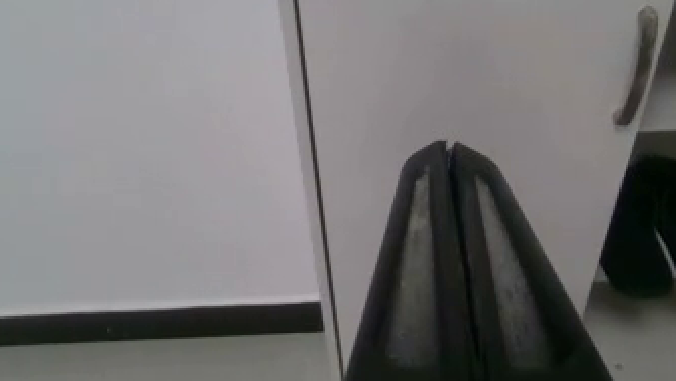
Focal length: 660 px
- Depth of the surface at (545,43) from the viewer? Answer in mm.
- 489 millimeters
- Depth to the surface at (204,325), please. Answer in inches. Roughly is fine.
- 48 inches
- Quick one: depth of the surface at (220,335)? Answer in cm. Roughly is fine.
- 123 centimeters
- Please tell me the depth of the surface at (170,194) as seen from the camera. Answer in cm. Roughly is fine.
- 101 centimeters
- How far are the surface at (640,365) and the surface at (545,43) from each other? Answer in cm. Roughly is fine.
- 69 centimeters
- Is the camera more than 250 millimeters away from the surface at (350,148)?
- Yes
